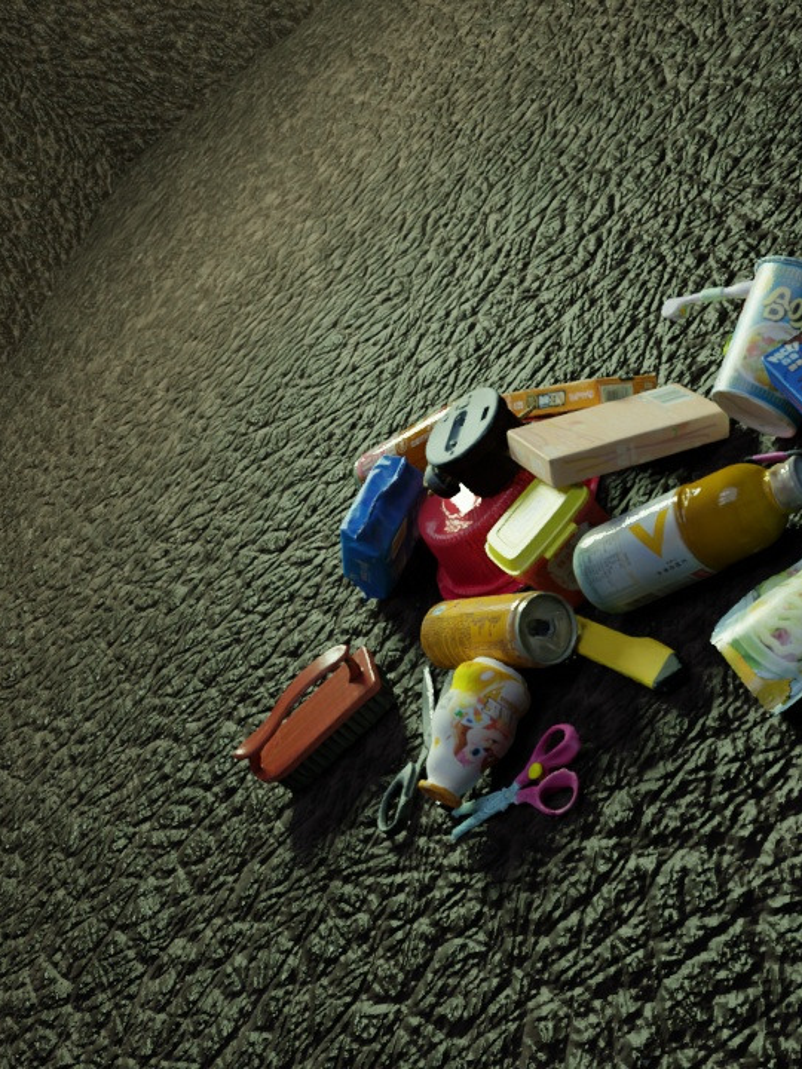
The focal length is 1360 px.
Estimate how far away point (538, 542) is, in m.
1.034
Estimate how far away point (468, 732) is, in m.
0.989
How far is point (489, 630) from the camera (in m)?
1.039
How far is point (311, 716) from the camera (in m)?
1.151
